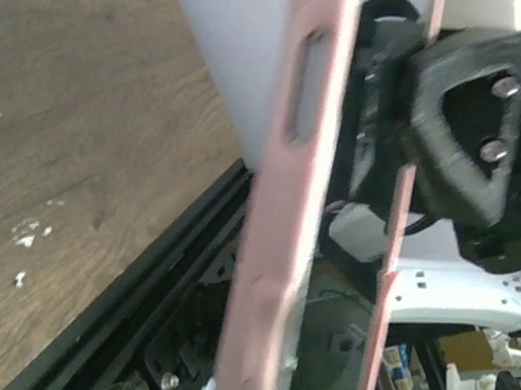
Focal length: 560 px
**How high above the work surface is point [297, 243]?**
26.6 centimeters

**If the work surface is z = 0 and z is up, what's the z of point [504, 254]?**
28.7 centimeters

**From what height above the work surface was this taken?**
30.1 centimeters

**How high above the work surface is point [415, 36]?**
28.9 centimeters

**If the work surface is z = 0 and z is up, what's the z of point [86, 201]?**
0.0 centimeters

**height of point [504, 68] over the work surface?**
30.9 centimeters

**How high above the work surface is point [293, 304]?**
26.2 centimeters

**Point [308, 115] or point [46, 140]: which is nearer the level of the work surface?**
point [46, 140]

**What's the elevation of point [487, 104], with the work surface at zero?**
30.1 centimeters

